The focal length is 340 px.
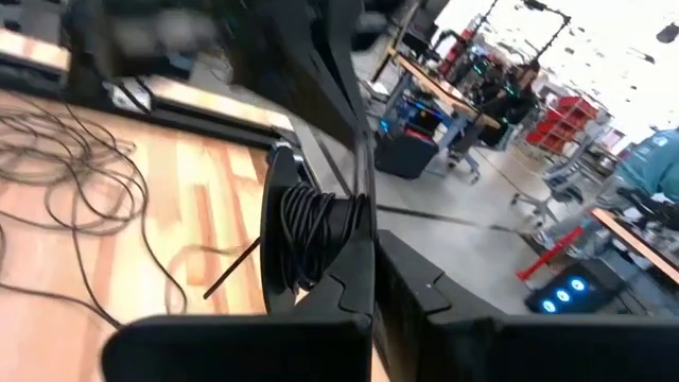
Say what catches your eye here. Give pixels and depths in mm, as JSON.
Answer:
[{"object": "small black spool", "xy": [308, 239], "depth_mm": 119}]

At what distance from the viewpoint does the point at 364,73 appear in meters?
4.652

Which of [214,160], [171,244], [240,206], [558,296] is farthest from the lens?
[558,296]

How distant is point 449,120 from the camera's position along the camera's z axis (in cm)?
333.7

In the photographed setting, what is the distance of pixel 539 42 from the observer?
331.5 centimetres

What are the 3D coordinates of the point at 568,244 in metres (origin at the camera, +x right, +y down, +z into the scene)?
(1.993, 0.488, 2.930)

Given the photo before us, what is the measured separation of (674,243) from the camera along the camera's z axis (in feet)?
7.930

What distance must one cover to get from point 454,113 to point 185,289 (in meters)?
3.325

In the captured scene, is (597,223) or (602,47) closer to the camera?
(597,223)

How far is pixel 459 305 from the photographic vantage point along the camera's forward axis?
6.0 cm

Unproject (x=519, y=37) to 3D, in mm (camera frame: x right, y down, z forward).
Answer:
(1819, -1512, 3396)

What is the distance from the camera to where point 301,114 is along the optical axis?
18.6cm

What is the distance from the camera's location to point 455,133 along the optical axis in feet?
10.966

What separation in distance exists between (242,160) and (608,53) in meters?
5.377

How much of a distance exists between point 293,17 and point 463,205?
11.312 feet

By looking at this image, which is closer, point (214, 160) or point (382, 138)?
point (214, 160)

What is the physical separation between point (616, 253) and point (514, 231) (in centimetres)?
97.7

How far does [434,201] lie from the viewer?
3122 millimetres
